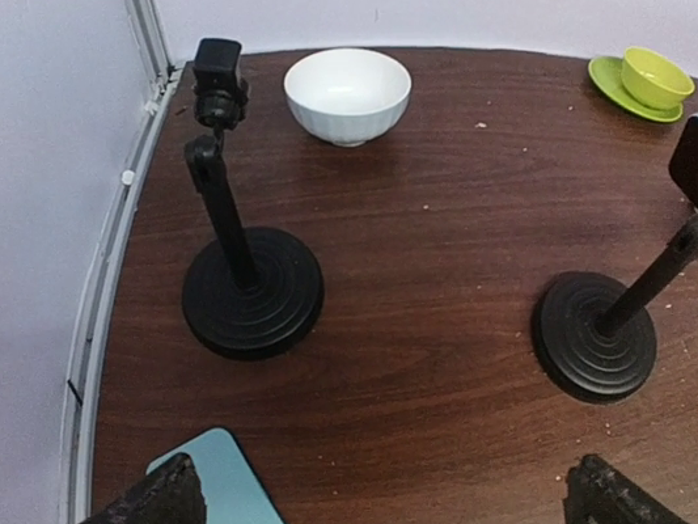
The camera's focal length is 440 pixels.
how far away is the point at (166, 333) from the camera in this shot 32.5 cm
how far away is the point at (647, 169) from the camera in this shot 42.3 cm
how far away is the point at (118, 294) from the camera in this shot 34.5 cm
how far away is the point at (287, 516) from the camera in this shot 25.2 cm
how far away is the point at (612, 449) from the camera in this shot 26.4 cm
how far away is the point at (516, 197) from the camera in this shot 39.6 cm
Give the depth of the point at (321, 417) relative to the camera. 29.0 cm
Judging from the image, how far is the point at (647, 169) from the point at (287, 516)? 50.4 cm
